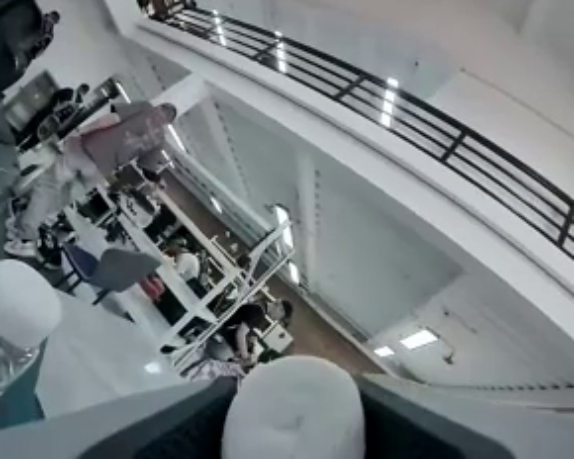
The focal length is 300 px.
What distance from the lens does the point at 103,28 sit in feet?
13.984

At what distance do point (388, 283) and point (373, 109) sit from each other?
7.879 ft

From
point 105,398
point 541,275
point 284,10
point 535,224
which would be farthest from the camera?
point 284,10

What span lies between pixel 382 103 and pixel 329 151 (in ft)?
3.755

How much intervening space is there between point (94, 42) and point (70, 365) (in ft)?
20.163

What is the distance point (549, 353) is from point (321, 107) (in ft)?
11.325

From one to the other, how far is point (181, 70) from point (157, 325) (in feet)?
10.448

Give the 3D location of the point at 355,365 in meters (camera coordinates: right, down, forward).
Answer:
(1.367, 2.723, 5.581)

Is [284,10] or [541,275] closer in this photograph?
[541,275]

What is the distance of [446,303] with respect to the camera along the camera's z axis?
331.8cm

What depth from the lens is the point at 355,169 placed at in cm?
244.2

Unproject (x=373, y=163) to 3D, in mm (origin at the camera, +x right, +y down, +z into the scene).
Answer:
(729, -565, 2443)

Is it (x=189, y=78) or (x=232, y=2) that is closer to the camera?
(x=189, y=78)

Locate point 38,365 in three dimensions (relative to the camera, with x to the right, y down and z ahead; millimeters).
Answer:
(-262, 143, 245)

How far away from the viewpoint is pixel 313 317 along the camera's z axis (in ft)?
19.825

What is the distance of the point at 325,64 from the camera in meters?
3.793

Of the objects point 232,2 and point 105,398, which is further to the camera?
point 232,2

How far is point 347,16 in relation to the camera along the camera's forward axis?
4062 mm

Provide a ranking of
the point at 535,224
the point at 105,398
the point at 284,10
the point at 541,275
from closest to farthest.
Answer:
the point at 105,398 < the point at 541,275 < the point at 535,224 < the point at 284,10

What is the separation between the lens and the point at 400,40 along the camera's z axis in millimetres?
3922

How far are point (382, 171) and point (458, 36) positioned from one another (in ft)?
10.012

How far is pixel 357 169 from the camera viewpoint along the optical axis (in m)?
2.441

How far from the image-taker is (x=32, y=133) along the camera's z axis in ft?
14.256
